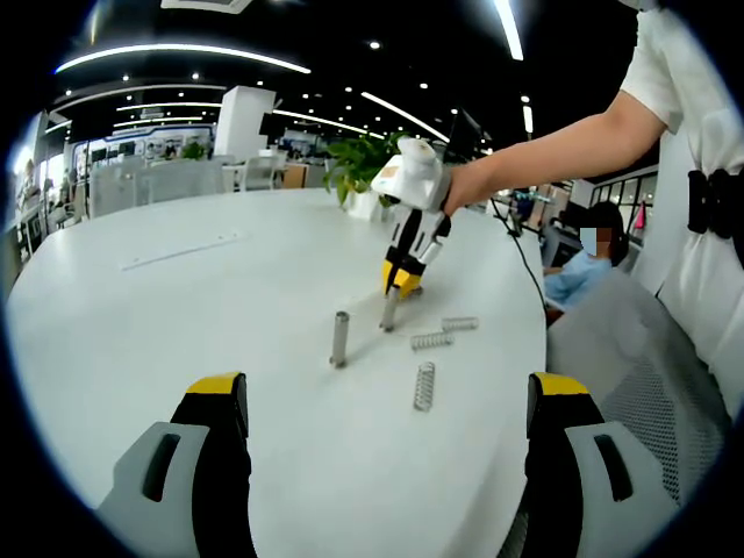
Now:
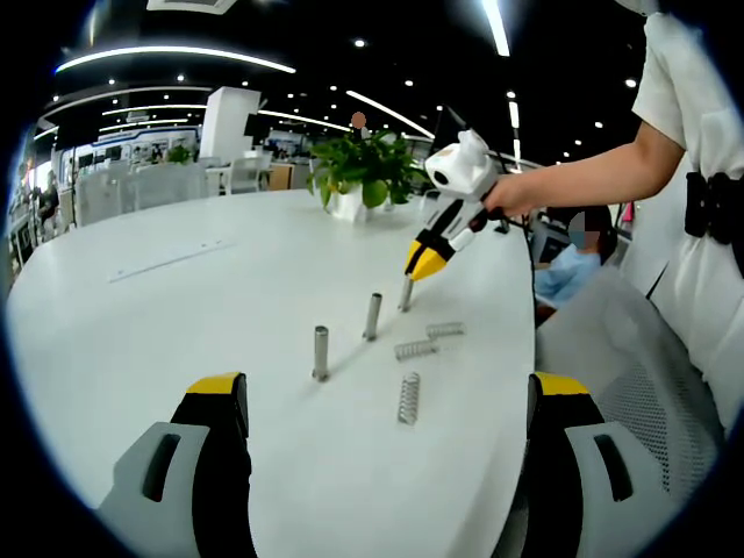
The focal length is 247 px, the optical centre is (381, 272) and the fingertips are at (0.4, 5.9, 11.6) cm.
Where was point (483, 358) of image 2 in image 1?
[495, 351]
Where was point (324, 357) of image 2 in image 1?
[343, 344]
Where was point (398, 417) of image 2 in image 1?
[413, 405]
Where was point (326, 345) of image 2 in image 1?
[345, 332]
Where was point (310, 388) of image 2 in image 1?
[327, 375]
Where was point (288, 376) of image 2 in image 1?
[304, 363]
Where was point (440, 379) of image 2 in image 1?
[454, 369]
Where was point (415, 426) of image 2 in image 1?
[429, 414]
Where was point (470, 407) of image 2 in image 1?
[482, 397]
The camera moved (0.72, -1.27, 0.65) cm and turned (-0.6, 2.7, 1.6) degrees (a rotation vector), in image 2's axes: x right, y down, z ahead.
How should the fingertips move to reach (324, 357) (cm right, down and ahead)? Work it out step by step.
Match in image 1: (343, 344)
Lens distortion: too large to triangulate
Depth by eye ≈ 19.9 cm
Right of the camera ≈ -4.9 cm
Down from the camera ≈ 7.3 cm
Offset = (right, down, depth) − fingertips = (-4.9, 7.3, 19.9) − (0.4, 5.9, 11.6) = (-5.3, 1.4, 8.3) cm
If I closed now, would that point be between the fingertips? no
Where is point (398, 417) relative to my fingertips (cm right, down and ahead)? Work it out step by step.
Match in image 1: (413, 405)
Lens distortion: too large to triangulate
Depth by eye ≈ 18.7 cm
Right of the camera ≈ 1.4 cm
Down from the camera ≈ 12.7 cm
Offset = (right, down, depth) − fingertips = (1.4, 12.7, 18.7) − (0.4, 5.9, 11.6) = (1.0, 6.8, 7.1) cm
If I closed now, would that point be between the fingertips? no
